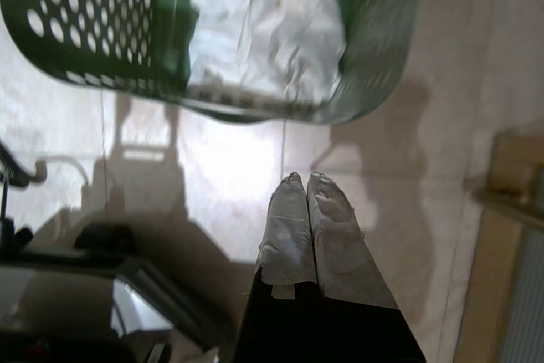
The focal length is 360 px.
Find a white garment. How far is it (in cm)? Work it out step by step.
Position in the image: (267, 43)
Endpoints: (189, 49), (343, 52)
Apparent size = sqrt((343 - 189)^2 + (52 - 49)^2) = 154 px
Physical size: about 25.2 cm
Distance from the camera = focal length * physical size / apparent size = 360 * 25.2 / 154 = 58.9 cm
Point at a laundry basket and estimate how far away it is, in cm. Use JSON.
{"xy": [103, 43], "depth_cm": 45.8}
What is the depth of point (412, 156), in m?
0.63
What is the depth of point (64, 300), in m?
0.45
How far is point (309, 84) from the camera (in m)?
0.54
